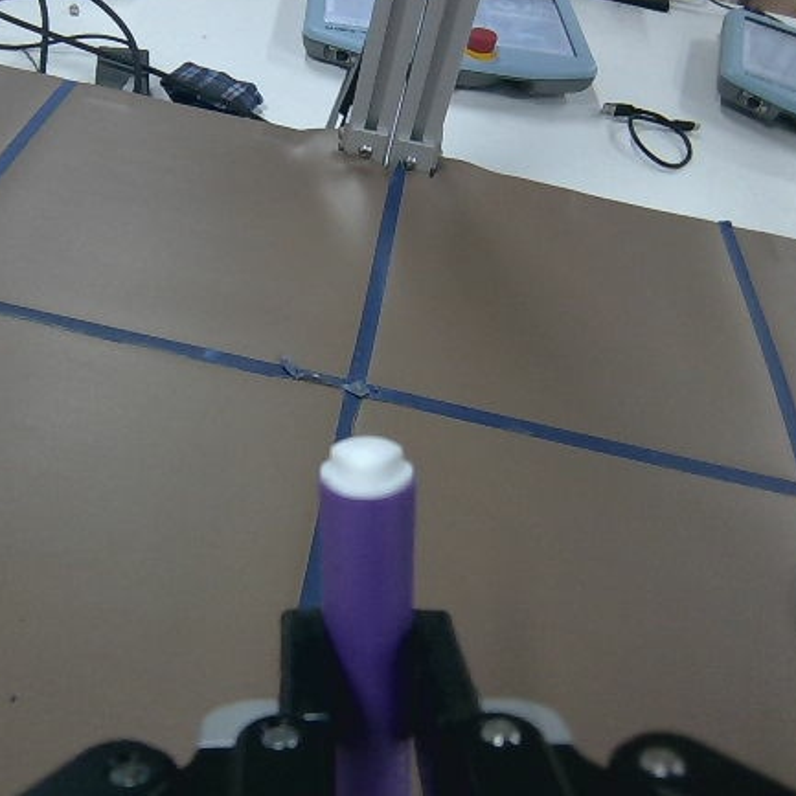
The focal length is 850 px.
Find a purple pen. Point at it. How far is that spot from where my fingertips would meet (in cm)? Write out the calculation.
Where the fingertips would meet: at (365, 663), depth ~ 16.0 cm
Purple pen: at (364, 478), depth ~ 13.6 cm
Ahead = object depth - fingertip depth = 13.6 - 16.0 = -2.4 cm
Right of the fingertips ~ -0.2 cm
Down from the fingertips ~ -3.8 cm
Distance = sqrt(ahead**2 + right**2 + down**2) = sqrt((-2.4)**2 + (-0.2)**2 + (-3.8)**2) = 4.5 cm
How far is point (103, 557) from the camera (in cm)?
35.7
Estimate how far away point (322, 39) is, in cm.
81.2
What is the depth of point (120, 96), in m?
0.611
